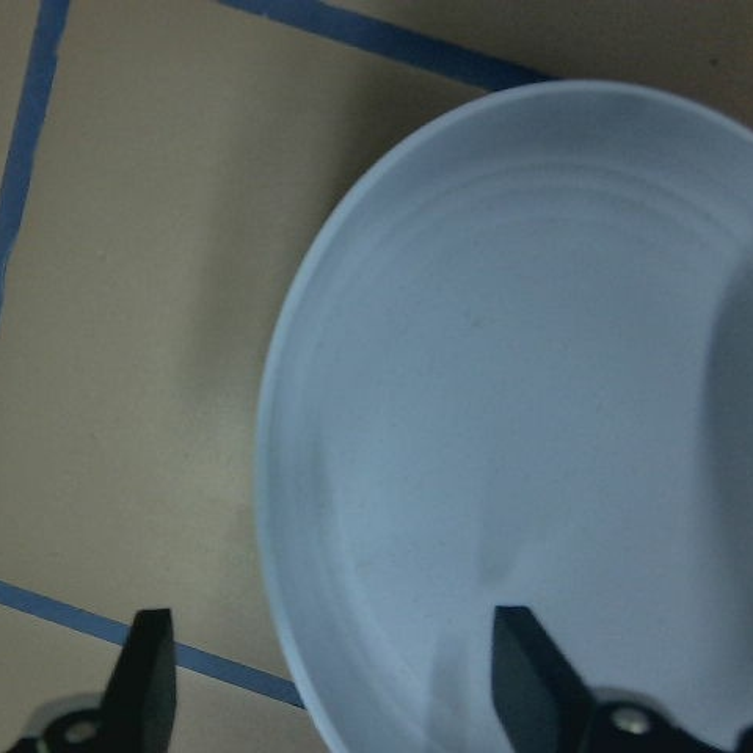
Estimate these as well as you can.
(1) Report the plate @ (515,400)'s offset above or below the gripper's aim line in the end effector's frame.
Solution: up by 1.8 inches
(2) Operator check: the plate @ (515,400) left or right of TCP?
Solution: right
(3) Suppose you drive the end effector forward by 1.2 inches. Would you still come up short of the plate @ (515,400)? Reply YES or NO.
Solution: YES
